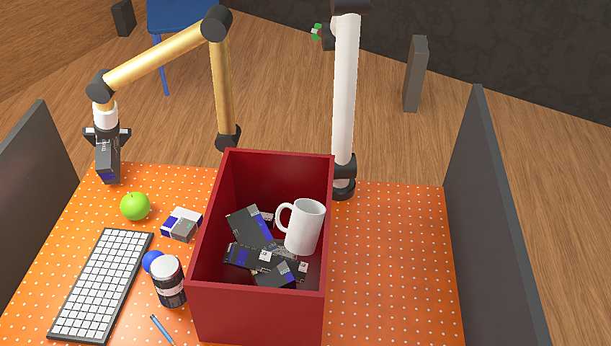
**Distance of the keyboard near (x=101, y=287) relative to the pencil near (x=162, y=329)? Tell me briefly.**
It's about 18 centimetres.

**Distance of the box near (x=181, y=224) relative to the surface at (x=88, y=156)? Tell me briefly.**
It's about 173 centimetres.

**Distance of the surface at (x=343, y=100) relative to the surface at (x=99, y=188)? Tell me briefly.**
It's about 72 centimetres.

**Distance of the surface at (x=126, y=109) relative to the surface at (x=491, y=167)? Tell me briefly.**
It's about 255 centimetres.

**Distance of the surface at (x=45, y=176) relative to the surface at (x=210, y=182)? Tell me briefly.**
It's about 45 centimetres.

**Depth to the surface at (x=45, y=176), please. Tell me briefly.**
It's roughly 136 centimetres from the lens.

**How far into the scene is the keyboard near (x=101, y=287), counting from the camera? Tell me briefly.**
About 113 centimetres.

